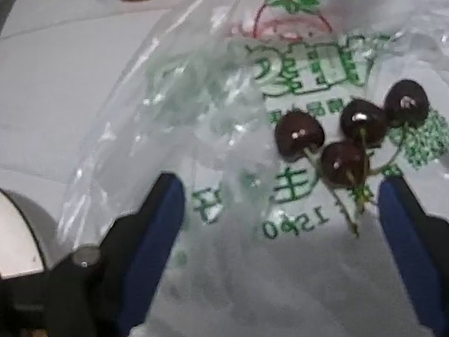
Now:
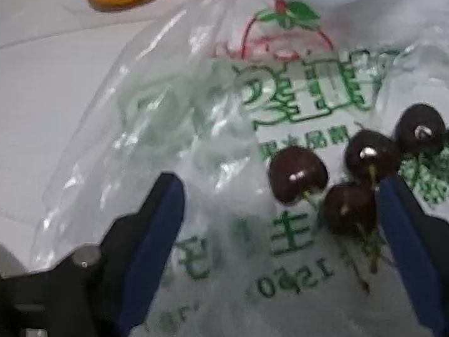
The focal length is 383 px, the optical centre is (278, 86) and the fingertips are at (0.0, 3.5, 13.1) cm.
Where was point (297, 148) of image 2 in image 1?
[299, 112]
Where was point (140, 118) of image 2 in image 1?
[166, 84]
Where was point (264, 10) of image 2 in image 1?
out of view
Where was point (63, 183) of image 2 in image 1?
[97, 137]
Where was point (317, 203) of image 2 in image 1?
[315, 160]
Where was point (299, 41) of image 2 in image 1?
[302, 24]
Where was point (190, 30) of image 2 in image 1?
[212, 9]
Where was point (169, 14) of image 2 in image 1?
[189, 1]
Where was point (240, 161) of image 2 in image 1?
[250, 122]
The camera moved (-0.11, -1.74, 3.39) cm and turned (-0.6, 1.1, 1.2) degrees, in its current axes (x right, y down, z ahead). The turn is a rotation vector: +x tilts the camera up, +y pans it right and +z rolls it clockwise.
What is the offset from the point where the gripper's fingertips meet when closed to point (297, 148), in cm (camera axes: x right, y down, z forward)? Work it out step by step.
Same point in image 1: (299, 112)
Lens distortion: small
With the camera's turn undone = (299, 112) rotated by (0.6, -1.1, -1.2) degrees = (292, 108)
Parallax in y = 108 - 148 = -40 px
Pixels from centre = 108 - 86 = 22 px
Depth = (focal length · move down - pixels from centre · move ahead) / parallax = (383 · (-1.74) - 22 · 3.39) / (-40) = (-666.42 - 74.58) / (-40) = -741 / (-40) = 18.5 cm
Right of the camera = (x - centre x) · depth / focal length = (297 - 278) · 18.5 / 383 = 0.9 cm
Down from the camera = (y - centre y) · depth / focal length = (148 - 86) · 18.5 / 383 = 3.0 cm
Offset = (right, down, depth) - fingertips = (0.9, 3.0, 18.5) - (0.0, 3.5, 13.1) = (0.9, -0.5, 5.4) cm
Between the fingers? no
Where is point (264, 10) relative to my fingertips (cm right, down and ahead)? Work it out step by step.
Same point in image 1: out of view, so can't triangulate
Estimated depth ≈ 18.4 cm
Right of the camera = (x - centre x) · depth / focal length = (264 - 278) · 18.4 / 383 = -0.7 cm
Down from the camera = (y - centre y) · depth / focal length = (10 - 86) · 18.4 / 383 = -3.7 cm
Offset = (right, down, depth) - fingertips = (-0.7, -3.7, 18.4) - (0.0, 3.5, 13.1) = (-0.7, -7.2, 5.3) cm
Between the fingers? no
